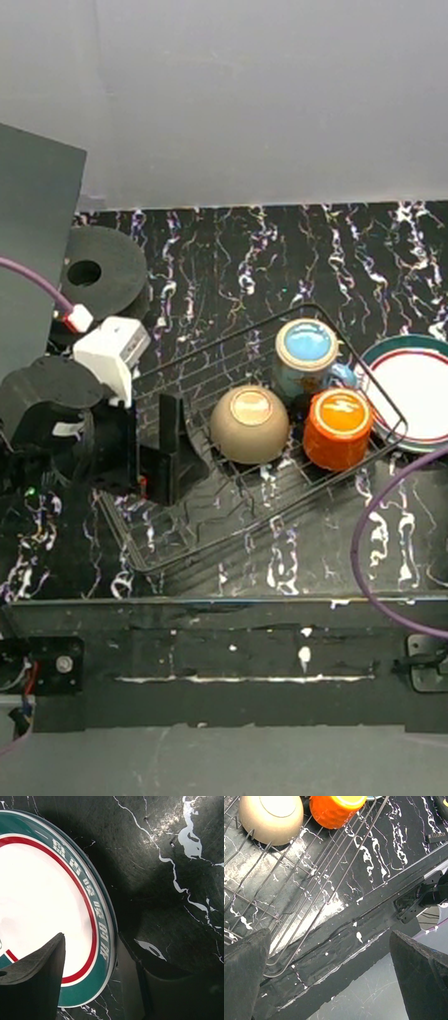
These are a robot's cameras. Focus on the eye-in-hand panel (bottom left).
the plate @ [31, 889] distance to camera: 19 centimeters
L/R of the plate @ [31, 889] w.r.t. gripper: left
